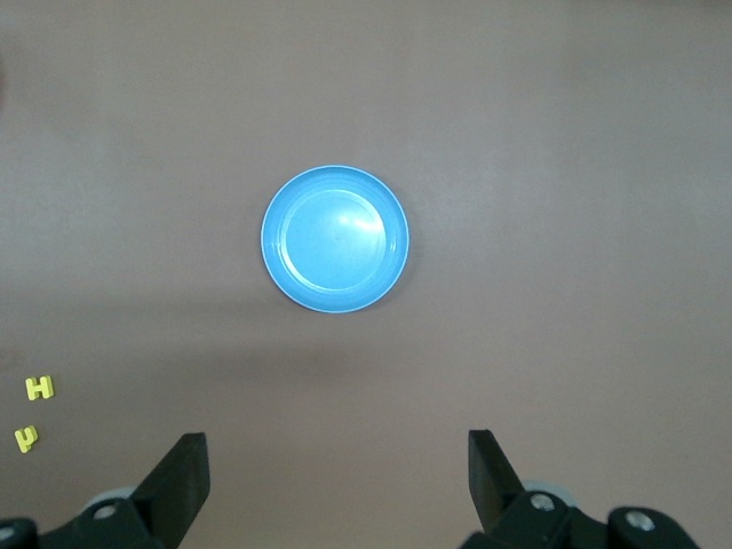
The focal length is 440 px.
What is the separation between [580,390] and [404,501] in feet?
0.986

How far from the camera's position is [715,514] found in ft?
2.107

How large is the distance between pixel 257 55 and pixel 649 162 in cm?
55.9

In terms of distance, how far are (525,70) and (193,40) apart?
45.5 cm

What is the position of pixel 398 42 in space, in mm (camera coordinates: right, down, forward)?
(41, -318, 599)

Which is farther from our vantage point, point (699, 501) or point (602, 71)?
point (699, 501)

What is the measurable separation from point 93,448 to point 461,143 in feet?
2.241

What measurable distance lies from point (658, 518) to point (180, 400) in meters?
0.644

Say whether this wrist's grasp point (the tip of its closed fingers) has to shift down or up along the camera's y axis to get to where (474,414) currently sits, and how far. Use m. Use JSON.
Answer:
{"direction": "down", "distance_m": 0.138}

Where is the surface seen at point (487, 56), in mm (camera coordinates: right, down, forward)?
(163, -300, 600)

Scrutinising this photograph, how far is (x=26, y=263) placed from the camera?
617 millimetres

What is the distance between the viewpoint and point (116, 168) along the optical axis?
0.610 m

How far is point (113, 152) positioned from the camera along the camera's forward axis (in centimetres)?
60.8

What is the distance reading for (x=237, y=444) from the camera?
635 millimetres

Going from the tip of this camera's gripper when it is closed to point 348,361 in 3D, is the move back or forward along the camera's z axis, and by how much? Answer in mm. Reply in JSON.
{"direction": "forward", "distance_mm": 463}

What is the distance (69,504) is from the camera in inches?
25.24

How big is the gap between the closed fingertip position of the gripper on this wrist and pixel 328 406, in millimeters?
486

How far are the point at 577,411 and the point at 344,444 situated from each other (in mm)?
337

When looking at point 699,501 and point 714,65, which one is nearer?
point 714,65

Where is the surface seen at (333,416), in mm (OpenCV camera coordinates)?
(-50, 201, 632)

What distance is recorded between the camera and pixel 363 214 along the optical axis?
60.9 cm

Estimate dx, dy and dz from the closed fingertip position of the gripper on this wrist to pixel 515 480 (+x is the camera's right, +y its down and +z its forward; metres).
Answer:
(0.049, -0.006, -0.048)

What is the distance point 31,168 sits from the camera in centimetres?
61.0

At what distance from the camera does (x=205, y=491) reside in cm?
14.6

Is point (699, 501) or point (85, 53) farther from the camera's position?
point (699, 501)
